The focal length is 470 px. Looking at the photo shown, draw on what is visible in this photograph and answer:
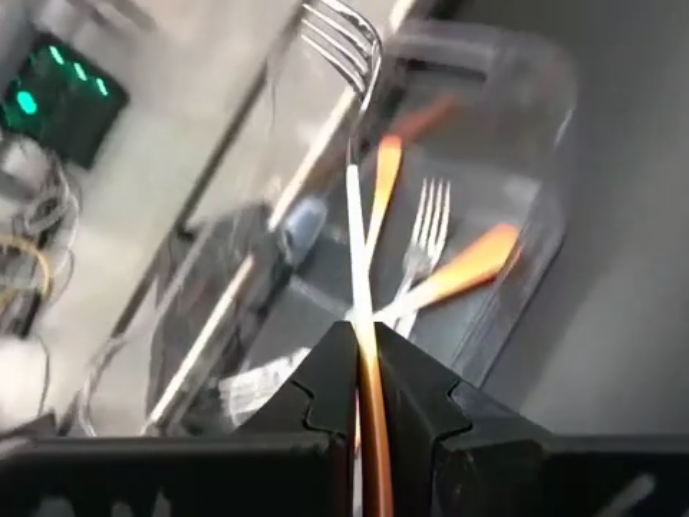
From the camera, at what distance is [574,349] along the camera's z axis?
23.7 cm

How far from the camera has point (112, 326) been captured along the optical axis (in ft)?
5.560

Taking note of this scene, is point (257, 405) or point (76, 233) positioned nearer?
point (257, 405)

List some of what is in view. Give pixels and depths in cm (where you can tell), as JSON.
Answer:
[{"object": "orange-handled fork", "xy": [353, 158]}, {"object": "orange handle", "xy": [372, 410], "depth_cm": 8.8}]

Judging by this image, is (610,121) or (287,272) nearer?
(610,121)

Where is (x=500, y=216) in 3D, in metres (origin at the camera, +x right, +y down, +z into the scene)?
(0.090, -0.024, 0.275)

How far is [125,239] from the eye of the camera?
6.047 ft

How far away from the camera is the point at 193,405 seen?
318 millimetres

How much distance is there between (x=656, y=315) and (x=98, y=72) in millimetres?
2428

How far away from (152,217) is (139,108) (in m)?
0.671

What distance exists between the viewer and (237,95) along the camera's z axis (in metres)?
1.786

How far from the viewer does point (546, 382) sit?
0.780 feet

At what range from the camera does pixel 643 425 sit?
0.213 m

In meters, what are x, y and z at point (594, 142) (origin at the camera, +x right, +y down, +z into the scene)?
(0.140, -0.065, 0.269)

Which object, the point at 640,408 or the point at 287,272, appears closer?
the point at 640,408

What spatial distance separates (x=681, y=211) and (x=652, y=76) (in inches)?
3.29

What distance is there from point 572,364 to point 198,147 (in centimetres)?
177.9

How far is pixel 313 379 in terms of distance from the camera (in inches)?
2.95
